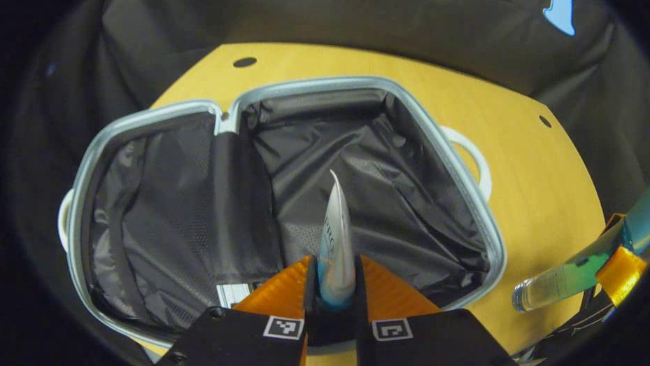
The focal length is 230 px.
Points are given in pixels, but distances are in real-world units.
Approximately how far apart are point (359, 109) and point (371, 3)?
33.8cm

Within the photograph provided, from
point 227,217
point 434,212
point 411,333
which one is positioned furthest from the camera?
point 434,212

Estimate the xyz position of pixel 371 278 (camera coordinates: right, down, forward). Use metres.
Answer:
(0.024, 0.059, 0.109)

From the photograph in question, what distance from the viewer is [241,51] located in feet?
1.463

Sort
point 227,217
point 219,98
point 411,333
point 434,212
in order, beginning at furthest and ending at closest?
point 219,98, point 434,212, point 227,217, point 411,333

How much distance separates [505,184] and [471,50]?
397 mm

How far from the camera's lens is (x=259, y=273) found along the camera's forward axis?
0.511 feet

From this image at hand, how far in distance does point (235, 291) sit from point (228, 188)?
9.7 cm

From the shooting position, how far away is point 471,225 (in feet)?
0.620

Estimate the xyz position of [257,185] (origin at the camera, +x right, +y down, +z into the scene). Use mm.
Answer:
(-68, 4, 215)

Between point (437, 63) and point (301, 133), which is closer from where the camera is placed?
point (301, 133)

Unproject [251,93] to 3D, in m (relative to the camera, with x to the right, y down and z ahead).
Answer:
(-0.093, -0.124, 0.246)

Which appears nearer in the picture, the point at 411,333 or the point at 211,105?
the point at 411,333

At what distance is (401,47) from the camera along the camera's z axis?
16.84 inches

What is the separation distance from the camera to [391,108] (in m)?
0.286

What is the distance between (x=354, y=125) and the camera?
30.2 centimetres

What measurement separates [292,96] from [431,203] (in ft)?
0.752

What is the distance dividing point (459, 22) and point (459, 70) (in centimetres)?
17.6

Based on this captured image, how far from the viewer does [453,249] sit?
0.669 feet

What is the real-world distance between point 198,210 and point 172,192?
0.049 meters

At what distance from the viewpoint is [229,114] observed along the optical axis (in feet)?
0.738

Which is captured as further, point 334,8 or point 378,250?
point 334,8

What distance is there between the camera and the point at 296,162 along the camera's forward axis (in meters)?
0.267
